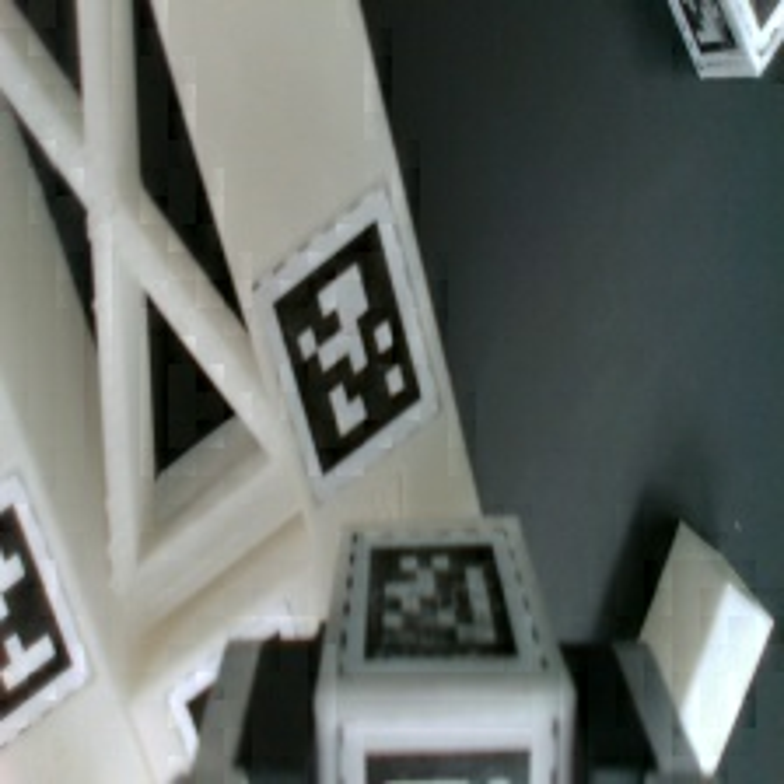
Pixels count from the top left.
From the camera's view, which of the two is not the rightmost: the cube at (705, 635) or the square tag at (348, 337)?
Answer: the square tag
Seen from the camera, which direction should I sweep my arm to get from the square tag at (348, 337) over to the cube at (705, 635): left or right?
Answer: right
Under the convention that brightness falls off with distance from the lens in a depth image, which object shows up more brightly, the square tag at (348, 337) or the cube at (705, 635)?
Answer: the square tag
